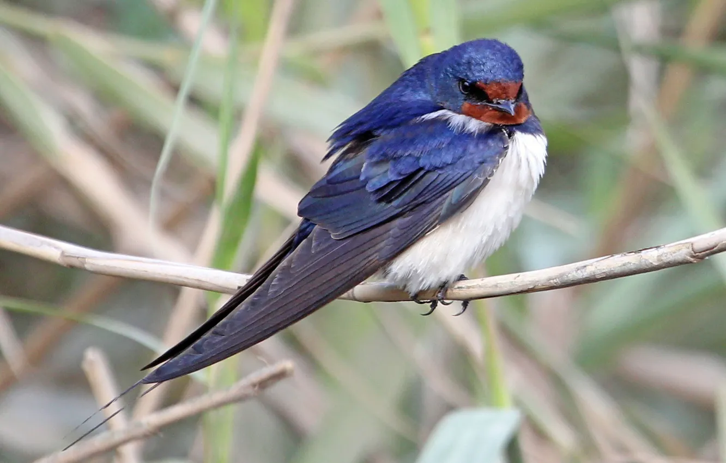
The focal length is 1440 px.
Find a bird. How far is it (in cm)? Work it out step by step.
Pixel: (395, 198)
Edge pixels: (137, 384), (524, 87)
Span in the image = √((524 - 137)² + (384 - 87)²) = 488 px
Physical span ≈ 13.7 cm
Distance = focal length × physical span / span in the image = 1440 × 13.7 / 488 = 40.4 cm
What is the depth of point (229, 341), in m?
0.339
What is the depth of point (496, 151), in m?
0.408
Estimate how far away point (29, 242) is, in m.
0.368
